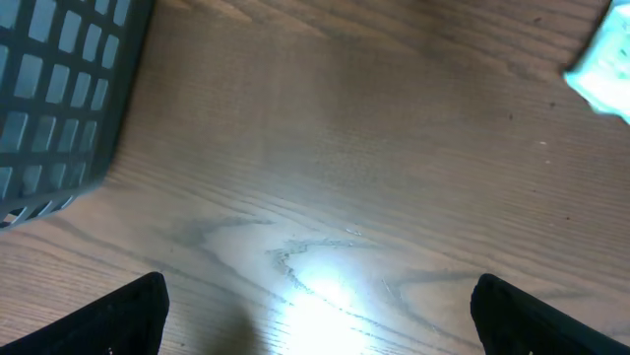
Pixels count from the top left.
To get the tool pointing straight at the blue foil Oreo biscuit packet, which way do I go and by how much, in mm? Positive means right and down.

+249, -28

depth from camera for the blue foil Oreo biscuit packet
[mm]

281

